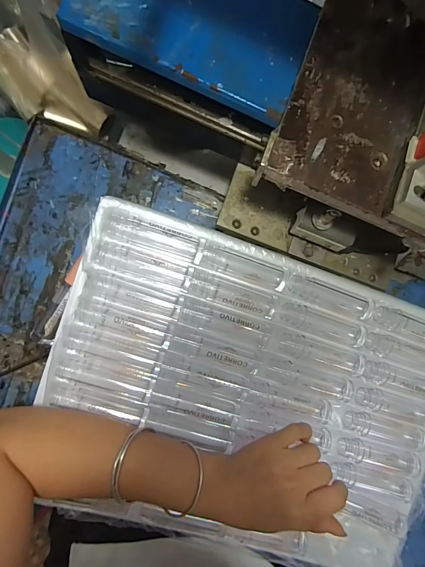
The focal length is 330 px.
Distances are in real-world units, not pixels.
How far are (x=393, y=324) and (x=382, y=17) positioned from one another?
0.264 meters

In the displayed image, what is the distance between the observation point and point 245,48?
0.826 feet

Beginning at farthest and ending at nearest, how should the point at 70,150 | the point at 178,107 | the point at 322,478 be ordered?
the point at 70,150
the point at 178,107
the point at 322,478

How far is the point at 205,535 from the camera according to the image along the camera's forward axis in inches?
12.96

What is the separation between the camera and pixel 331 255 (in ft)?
1.127

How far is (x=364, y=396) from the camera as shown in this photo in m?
0.327

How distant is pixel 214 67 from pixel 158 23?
4.8 cm

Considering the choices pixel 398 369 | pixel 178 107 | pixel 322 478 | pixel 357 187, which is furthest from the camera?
pixel 398 369

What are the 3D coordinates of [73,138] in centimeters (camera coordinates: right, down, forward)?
(-14.9, -15.6, 37.3)

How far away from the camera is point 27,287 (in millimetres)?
376

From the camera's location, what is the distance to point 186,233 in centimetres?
31.9

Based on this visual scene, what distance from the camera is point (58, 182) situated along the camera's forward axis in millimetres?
374

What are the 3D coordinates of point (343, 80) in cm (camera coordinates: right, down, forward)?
(9.4, -14.4, 23.4)

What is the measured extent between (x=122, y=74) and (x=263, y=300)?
9.15 inches

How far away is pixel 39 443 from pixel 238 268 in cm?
22.7

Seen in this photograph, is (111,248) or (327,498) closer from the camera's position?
(327,498)

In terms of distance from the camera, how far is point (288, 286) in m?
0.333

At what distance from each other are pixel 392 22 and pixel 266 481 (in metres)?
0.366

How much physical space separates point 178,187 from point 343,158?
0.206 meters

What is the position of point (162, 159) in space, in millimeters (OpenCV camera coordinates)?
(-65, -162, 444)

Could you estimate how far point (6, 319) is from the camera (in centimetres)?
37.4

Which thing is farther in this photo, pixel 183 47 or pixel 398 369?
pixel 398 369

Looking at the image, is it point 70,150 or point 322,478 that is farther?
point 70,150
